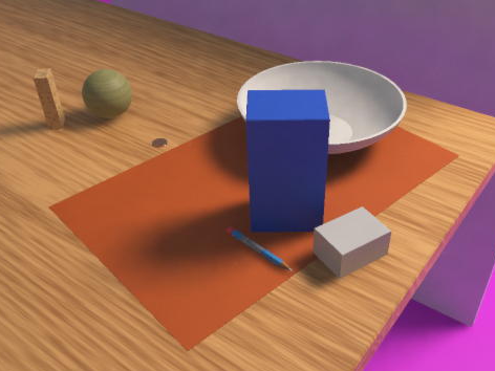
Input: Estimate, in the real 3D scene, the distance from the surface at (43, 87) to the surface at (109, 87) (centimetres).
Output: 8 centimeters.
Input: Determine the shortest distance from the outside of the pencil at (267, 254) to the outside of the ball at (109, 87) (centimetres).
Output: 26 centimeters.
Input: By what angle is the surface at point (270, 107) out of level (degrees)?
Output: 0 deg.
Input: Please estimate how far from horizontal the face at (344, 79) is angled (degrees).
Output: 48 deg.
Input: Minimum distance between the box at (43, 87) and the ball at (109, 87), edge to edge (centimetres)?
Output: 3 centimeters.
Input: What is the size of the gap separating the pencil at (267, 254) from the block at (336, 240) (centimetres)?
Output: 3 centimeters.
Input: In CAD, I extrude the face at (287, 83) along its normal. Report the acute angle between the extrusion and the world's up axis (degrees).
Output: 43 deg.
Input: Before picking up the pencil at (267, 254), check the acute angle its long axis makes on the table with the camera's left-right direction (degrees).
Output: 45 deg.
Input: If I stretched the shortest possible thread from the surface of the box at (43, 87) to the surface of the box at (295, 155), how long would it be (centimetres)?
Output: 29 centimeters.
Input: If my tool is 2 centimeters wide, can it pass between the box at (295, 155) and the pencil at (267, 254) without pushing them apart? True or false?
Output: False.
